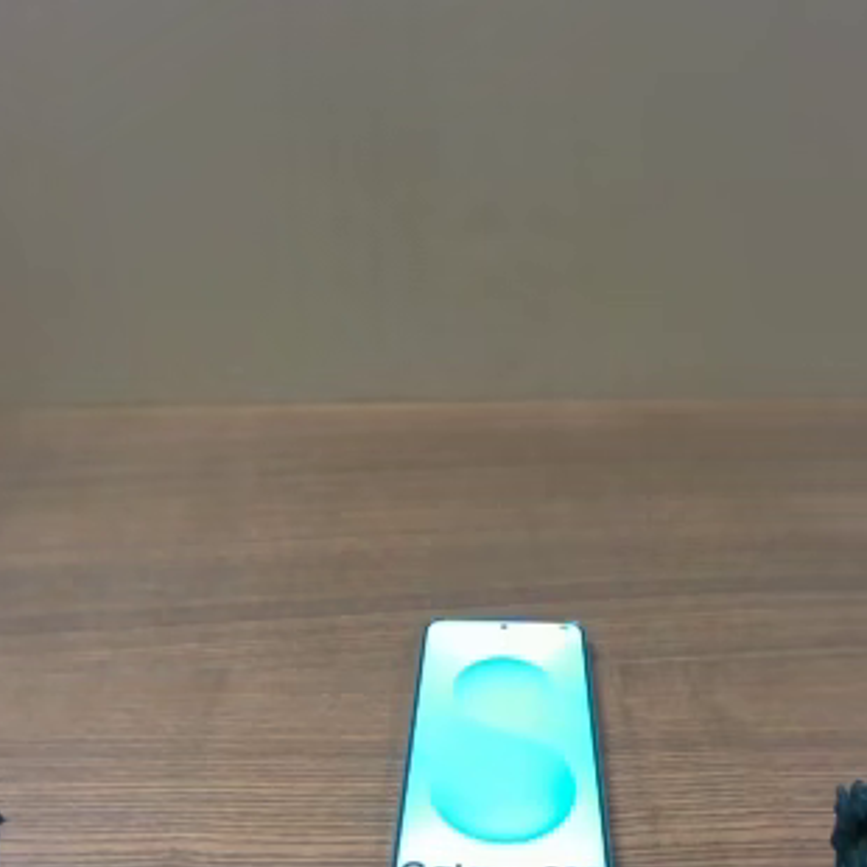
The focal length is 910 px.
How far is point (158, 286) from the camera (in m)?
0.59
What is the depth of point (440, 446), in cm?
56.3
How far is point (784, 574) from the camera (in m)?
0.44
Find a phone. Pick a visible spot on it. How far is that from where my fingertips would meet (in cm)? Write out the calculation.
Where the fingertips would meet: at (423, 826), depth ≈ 9.5 cm
Phone: at (502, 837), depth ≈ 29.6 cm
Forward = object depth - fingertip depth = 29.6 - 9.5 = 20.1 cm
Right of the fingertips ≈ 2.4 cm
Down from the fingertips ≈ 7.5 cm
Total distance = sqrt(forward^2 + right^2 + down^2) = sqrt(20.1^2 + 2.4^2 + 7.5^2) = 21.6 cm
